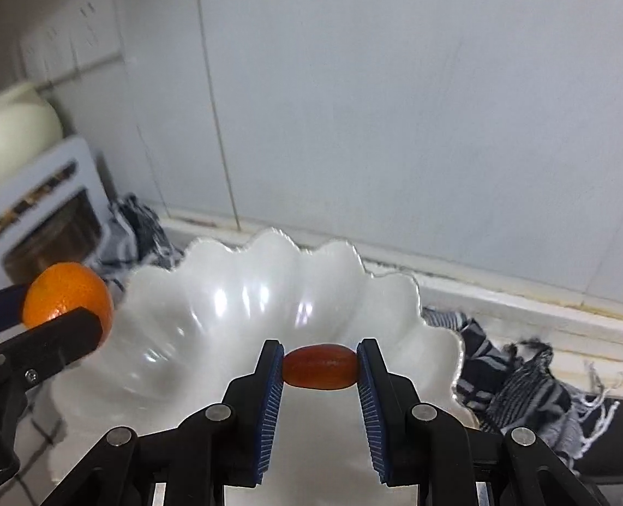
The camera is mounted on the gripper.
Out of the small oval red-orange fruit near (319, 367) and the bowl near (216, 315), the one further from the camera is the bowl.
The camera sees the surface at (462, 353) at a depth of 0.188 m.
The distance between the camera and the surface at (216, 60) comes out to 0.226 m.
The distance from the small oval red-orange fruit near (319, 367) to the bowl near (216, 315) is 0.185 m.
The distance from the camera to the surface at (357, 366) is 0.116 m.
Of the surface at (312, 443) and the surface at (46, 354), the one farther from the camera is the surface at (312, 443).
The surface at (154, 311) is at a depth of 0.259 m.
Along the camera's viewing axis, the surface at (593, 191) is 0.171 m out.
